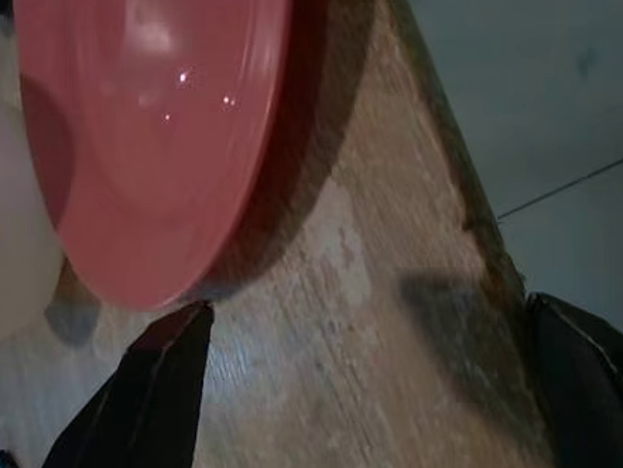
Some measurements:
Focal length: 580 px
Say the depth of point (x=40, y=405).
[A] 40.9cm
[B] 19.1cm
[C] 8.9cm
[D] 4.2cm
A
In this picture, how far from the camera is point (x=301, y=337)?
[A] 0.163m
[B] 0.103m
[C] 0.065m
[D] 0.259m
A
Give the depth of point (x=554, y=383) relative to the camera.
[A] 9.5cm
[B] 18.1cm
A
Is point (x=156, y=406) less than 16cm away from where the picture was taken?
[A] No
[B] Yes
B
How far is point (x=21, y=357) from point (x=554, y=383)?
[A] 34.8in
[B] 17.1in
B
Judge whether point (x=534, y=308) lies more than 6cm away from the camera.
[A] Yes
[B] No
A
